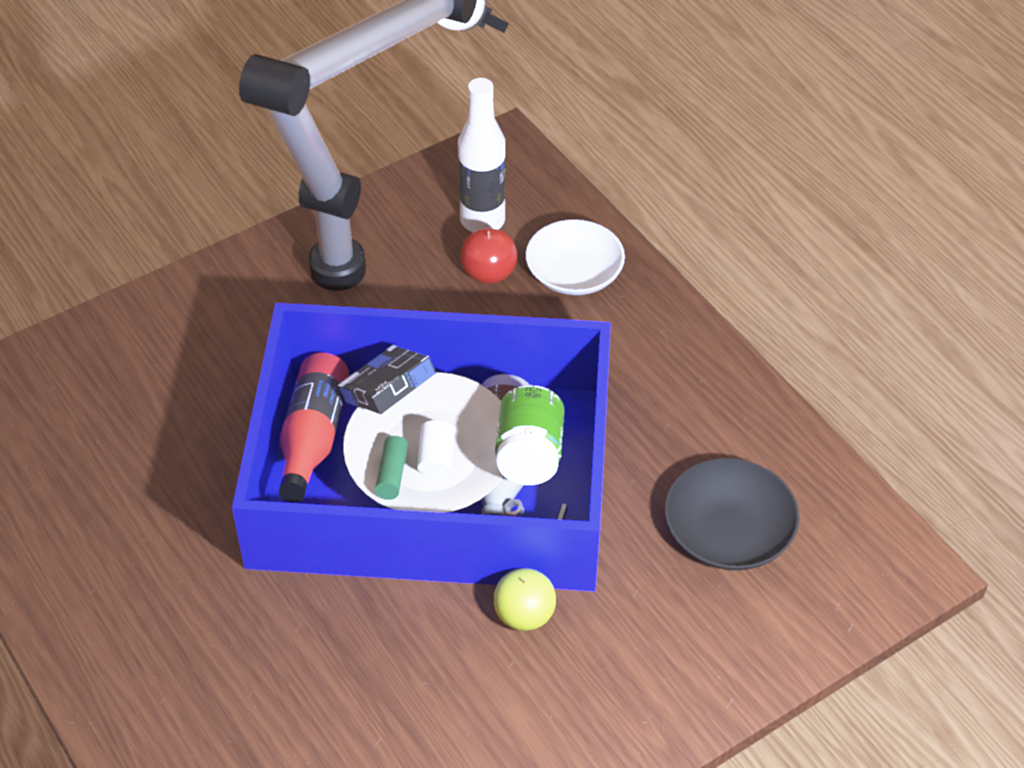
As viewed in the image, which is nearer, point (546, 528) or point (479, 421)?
point (546, 528)

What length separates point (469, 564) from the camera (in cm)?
199.9

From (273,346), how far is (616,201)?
4.800ft

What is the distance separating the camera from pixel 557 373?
2182mm

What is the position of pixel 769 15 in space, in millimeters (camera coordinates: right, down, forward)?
(546, -781, 3793)

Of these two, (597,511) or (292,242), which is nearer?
(597,511)

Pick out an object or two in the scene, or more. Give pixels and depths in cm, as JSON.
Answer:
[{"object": "plate", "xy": [407, 421], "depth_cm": 209.9}, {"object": "bottle", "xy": [310, 421], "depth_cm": 205.5}]

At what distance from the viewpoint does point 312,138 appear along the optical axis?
205.9cm

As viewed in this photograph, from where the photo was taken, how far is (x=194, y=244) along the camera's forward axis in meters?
3.366

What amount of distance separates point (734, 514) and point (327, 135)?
5.655ft

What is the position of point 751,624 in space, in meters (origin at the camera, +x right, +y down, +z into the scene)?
(0.267, 0.268, 1.996)

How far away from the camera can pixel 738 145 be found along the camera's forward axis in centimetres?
354.0

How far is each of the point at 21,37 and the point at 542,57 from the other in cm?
109.1

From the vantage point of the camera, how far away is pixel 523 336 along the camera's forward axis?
2133mm

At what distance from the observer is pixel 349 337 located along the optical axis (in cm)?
215.8

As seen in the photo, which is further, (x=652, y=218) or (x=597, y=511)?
(x=652, y=218)

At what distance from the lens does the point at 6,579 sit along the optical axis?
2.031 meters

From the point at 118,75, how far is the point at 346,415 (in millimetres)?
1742
